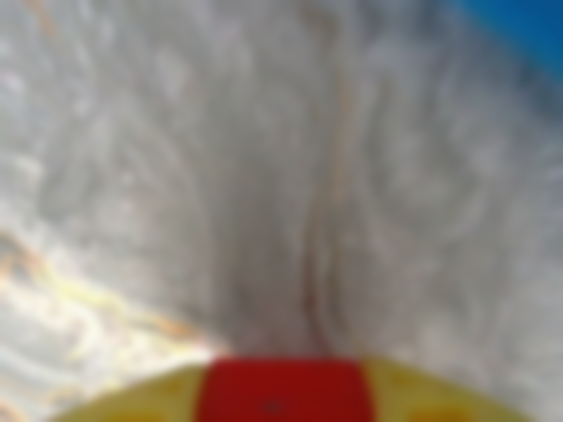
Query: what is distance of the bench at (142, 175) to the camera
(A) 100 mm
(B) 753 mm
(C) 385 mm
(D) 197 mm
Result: A
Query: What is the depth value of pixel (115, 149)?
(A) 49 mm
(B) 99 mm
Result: B
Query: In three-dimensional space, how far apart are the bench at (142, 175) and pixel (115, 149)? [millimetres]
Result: 8 mm.
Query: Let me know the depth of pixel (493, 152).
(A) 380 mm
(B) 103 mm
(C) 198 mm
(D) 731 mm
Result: B
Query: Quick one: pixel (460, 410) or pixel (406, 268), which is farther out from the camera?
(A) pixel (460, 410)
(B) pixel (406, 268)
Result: B
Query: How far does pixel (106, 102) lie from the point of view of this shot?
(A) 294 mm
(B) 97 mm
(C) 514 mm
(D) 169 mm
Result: B
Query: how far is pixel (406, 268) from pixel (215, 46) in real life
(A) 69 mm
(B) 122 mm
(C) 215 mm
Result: A
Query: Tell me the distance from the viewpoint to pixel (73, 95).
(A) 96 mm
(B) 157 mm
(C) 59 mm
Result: A
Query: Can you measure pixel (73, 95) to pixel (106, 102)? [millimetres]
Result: 7 mm.
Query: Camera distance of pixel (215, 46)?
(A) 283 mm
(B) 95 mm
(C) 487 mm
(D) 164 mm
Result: B
